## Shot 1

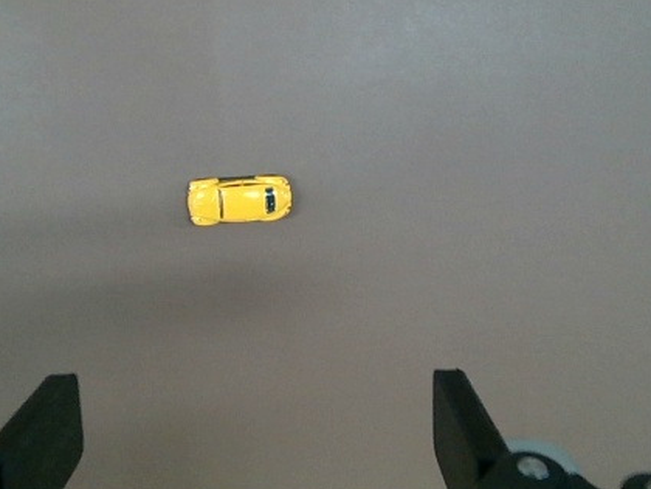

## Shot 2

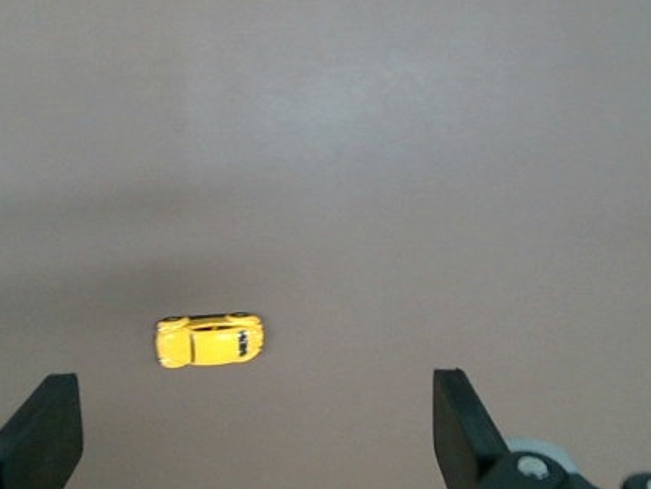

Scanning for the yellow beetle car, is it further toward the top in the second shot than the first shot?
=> no
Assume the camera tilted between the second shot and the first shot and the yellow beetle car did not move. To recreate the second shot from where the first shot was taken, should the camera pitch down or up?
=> up
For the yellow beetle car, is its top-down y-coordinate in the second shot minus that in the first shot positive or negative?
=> positive
